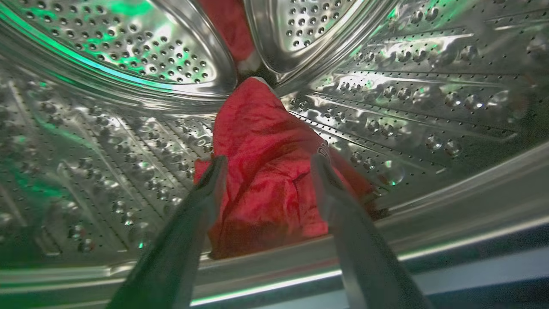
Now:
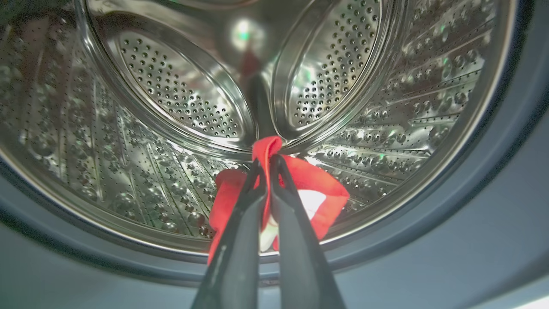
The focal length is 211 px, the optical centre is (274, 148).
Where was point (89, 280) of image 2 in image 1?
out of view
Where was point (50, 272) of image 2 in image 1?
out of view
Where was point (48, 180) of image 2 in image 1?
out of view
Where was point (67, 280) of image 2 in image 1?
out of view
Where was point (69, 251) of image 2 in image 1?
out of view
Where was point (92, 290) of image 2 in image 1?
out of view
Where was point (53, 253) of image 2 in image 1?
out of view
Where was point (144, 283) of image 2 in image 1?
out of view
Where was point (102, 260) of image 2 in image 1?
out of view
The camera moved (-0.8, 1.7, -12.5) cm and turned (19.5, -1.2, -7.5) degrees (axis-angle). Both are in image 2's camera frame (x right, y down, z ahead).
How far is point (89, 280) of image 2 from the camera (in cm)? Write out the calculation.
In image 1: out of view, so can't triangulate
Depth by eye ≈ 14.7 cm
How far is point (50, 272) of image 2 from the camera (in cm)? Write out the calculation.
In image 1: out of view, so can't triangulate
Depth by eye ≈ 12.8 cm
